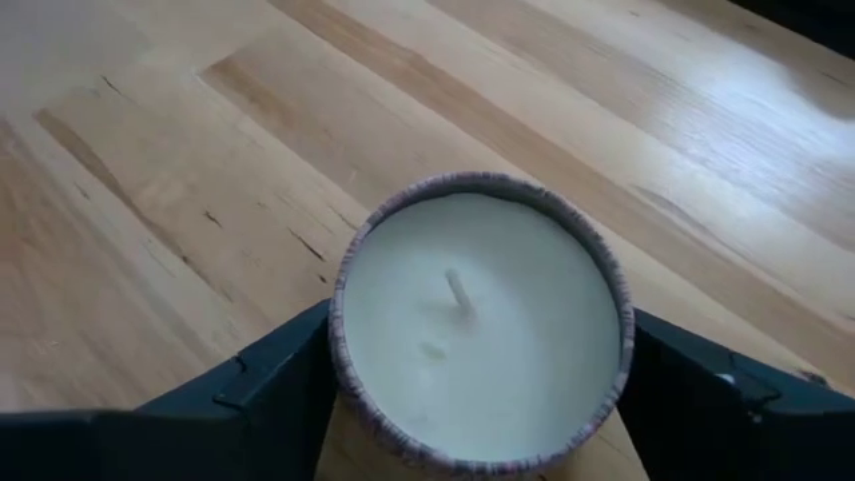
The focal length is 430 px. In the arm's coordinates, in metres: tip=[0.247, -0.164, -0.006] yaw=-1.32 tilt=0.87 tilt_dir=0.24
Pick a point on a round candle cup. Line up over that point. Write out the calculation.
Round candle cup: pixel (482, 322)
Where the gripper would land: (478, 314)
Offset right in the picture ≈ -0.002 m
Offset up in the picture ≈ -0.010 m
Picture right, in the arm's axes = (cos(yaw), sin(yaw)) = (cos(-1.32), sin(-1.32)) = (0.248, -0.969)
Picture up, in the arm's axes = (-sin(yaw), cos(yaw)) = (0.969, 0.248)
Move = offset right × picture right + offset up × picture up = -0.002 × (0.248, -0.969) + (-0.010) × (0.969, 0.248) = (-0.010, -0.001) m
Goal = tip + move = (0.247, -0.164) + (-0.010, -0.001) = (0.237, -0.165) m
Length of the move = √((-0.010)² + (-0.001)²) = 0.010 m
Lined up before the move (within 0.02 m)? 0.010 < 0.02, so yes
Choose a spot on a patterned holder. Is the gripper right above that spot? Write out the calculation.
Patterned holder: pixel (494, 185)
Where the gripper would land: (478, 314)
Offset right in the picture ≈ 0.002 m
Offset up in the picture ≈ 0.019 m
Picture right, in the arm's axes = (cos(yaw), sin(yaw)) = (cos(-1.32), sin(-1.32)) = (0.248, -0.969)
Picture up, in the arm's axes = (-sin(yaw), cos(yaw)) = (0.969, 0.248)
Move = offset right × picture right + offset up × picture up = 0.002 × (0.248, -0.969) + 0.019 × (0.969, 0.248) = (0.019, 0.003) m
Goal = tip + move = (0.247, -0.164) + (0.019, 0.003) = (0.266, -0.161) m
Length of the move = √(0.019² + 0.003²) = 0.019 m
Lined up (within 0.02 m)? 0.019 < 0.02, so yes
